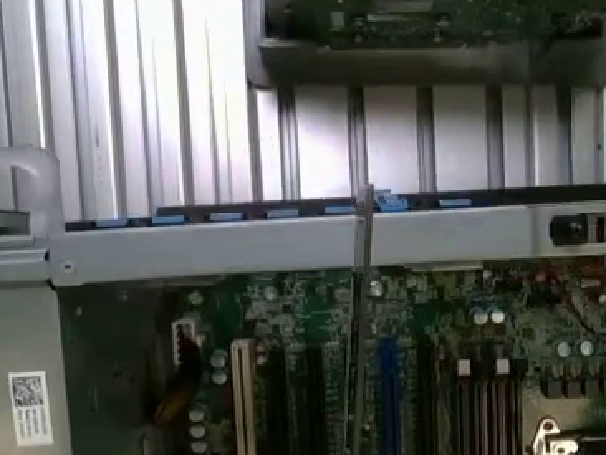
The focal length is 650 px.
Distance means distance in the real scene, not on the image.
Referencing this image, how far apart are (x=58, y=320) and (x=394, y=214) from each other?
0.384 feet

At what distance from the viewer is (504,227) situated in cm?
21.1

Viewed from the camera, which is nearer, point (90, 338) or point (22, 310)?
point (22, 310)

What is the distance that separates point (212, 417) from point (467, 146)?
21.3 cm

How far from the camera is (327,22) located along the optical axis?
0.334 metres

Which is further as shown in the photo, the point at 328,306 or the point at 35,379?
the point at 328,306

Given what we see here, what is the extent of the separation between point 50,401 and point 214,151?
0.201m

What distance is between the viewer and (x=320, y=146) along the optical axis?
1.262 ft

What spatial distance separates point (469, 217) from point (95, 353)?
14.8 centimetres

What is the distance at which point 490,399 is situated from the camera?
0.355 m

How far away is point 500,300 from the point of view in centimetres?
36.0

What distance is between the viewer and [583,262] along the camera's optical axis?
35.9cm

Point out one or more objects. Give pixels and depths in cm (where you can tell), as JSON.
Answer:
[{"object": "ram", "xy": [361, 343]}, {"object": "board", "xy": [464, 394], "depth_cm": 35.6}]

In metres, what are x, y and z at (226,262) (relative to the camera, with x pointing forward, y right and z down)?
(0.211, -0.025, 0.012)

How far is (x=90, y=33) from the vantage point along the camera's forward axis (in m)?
0.389

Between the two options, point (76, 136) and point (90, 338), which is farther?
point (76, 136)

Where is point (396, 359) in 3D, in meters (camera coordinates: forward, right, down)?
(0.353, 0.051, 0.073)

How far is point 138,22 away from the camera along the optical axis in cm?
38.9
